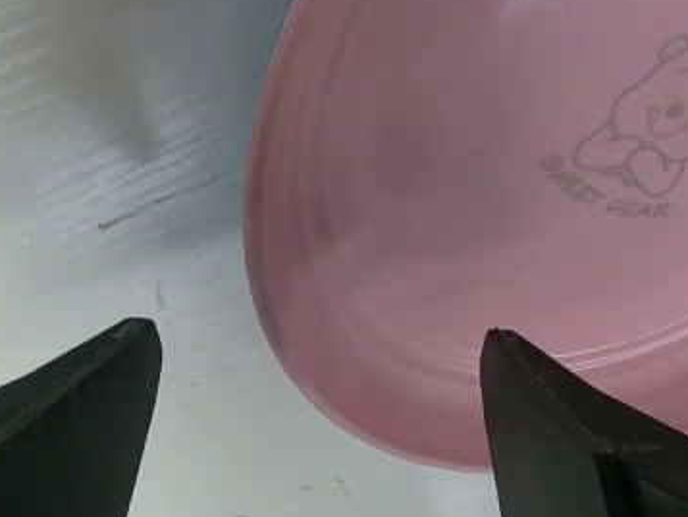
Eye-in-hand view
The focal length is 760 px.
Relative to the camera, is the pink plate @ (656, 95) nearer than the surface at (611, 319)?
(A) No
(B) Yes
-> (B)
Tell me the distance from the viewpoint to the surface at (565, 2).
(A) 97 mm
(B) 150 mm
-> (B)
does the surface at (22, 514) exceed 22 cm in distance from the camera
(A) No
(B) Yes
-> (A)
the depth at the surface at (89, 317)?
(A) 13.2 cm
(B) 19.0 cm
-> (B)
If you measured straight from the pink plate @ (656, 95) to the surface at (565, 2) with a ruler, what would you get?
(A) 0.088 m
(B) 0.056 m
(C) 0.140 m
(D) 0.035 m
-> (D)
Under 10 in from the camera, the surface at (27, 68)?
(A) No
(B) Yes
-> (B)
